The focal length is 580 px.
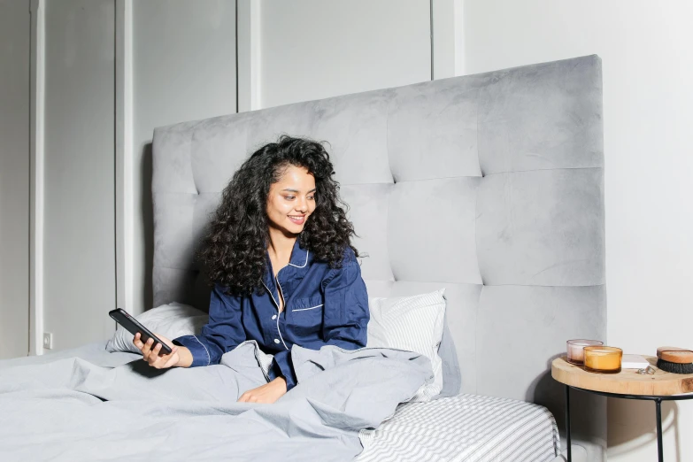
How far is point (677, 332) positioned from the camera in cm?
153

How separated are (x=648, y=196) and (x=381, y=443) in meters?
1.00

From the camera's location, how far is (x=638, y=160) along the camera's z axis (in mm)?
1582

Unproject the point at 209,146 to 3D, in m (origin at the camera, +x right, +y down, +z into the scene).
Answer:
(-0.53, -0.33, 2.24)

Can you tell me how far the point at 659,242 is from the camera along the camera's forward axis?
1.55 m

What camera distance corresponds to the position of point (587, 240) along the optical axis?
147cm

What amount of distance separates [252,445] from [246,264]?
2.25 feet

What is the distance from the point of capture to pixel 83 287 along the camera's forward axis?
3.10 meters

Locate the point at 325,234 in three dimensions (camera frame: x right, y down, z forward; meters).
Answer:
(-0.06, 0.01, 1.66)

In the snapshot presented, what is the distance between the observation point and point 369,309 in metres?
1.71

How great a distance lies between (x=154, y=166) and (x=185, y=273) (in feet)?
1.59

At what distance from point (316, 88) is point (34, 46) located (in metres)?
2.08

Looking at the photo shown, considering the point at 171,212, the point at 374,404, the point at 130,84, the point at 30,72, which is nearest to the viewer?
the point at 374,404

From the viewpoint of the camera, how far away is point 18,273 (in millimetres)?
3471

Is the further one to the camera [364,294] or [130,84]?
[130,84]

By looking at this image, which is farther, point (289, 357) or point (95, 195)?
point (95, 195)

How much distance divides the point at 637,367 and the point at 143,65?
2.48 m

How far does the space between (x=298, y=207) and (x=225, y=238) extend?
27 cm

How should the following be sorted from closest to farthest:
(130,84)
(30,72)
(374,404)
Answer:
(374,404) → (130,84) → (30,72)

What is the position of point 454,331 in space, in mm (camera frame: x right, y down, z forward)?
(310, 289, 1660)

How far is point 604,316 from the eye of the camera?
1470mm

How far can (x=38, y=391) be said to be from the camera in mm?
1269

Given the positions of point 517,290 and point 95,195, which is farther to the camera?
point 95,195
